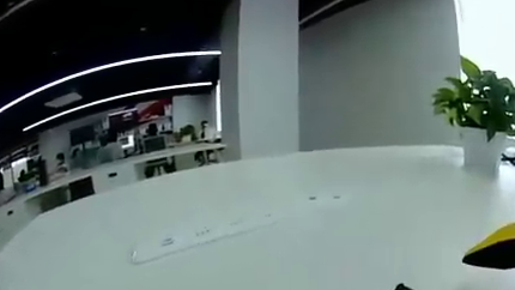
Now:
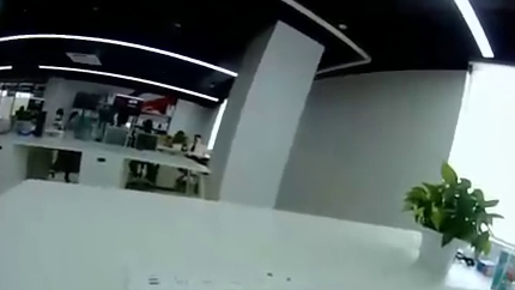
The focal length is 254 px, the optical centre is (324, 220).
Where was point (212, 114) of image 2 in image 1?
[211, 98]
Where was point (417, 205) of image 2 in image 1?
[448, 107]
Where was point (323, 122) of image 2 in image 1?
[323, 67]
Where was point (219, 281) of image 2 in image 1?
[251, 220]
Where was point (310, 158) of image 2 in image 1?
[322, 105]
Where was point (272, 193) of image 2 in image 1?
[294, 143]
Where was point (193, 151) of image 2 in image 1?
[204, 137]
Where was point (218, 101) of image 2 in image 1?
[212, 84]
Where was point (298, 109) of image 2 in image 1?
[294, 60]
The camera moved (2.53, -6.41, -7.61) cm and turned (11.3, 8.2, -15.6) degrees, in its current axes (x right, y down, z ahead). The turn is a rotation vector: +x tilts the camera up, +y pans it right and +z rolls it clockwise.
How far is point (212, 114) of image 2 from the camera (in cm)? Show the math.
Same point in image 1: (211, 98)
Lens distortion: too large to triangulate
Depth: about 476.7 cm
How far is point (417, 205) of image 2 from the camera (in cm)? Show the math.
Same point in image 1: (448, 107)
Lens distortion: too large to triangulate
Depth: about 90.8 cm
